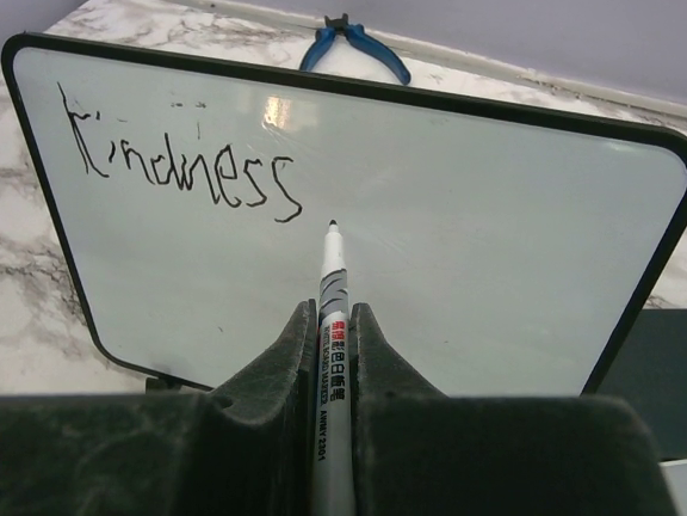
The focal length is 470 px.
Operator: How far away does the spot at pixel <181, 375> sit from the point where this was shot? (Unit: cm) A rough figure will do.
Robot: Approx. 31 centimetres.
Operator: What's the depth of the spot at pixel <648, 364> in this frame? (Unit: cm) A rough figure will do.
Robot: Approx. 30 centimetres.
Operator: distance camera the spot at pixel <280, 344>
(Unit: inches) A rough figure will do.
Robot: Approx. 4 inches.
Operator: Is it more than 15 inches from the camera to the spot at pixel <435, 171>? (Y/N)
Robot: N.
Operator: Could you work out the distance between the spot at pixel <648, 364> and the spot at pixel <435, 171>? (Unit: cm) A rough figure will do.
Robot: Approx. 23 centimetres.
